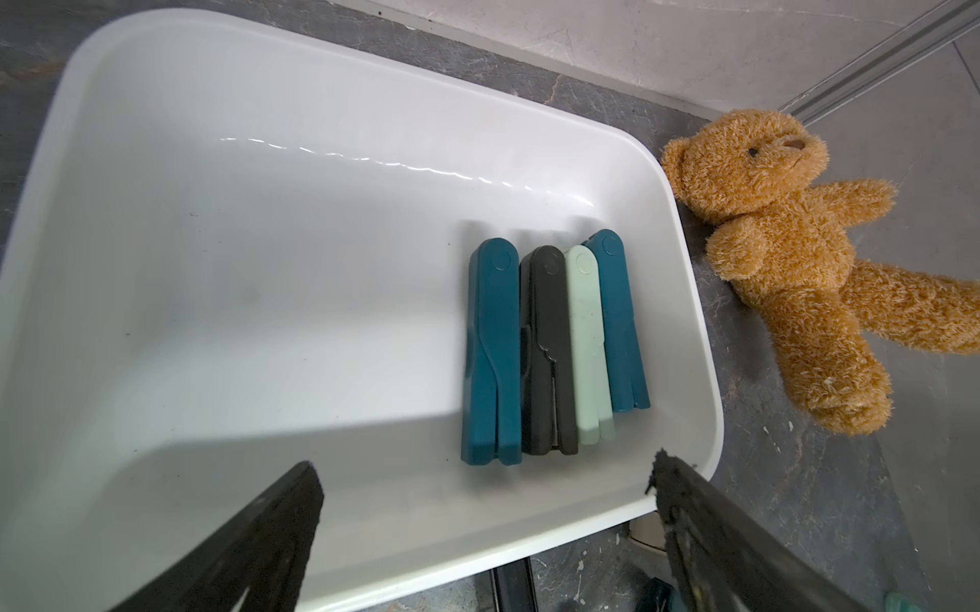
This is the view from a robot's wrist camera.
Operator: How far is it from the fingertips to the white storage box located at 370,68, in cm? Roughly is fine.
Robot: 20 centimetres
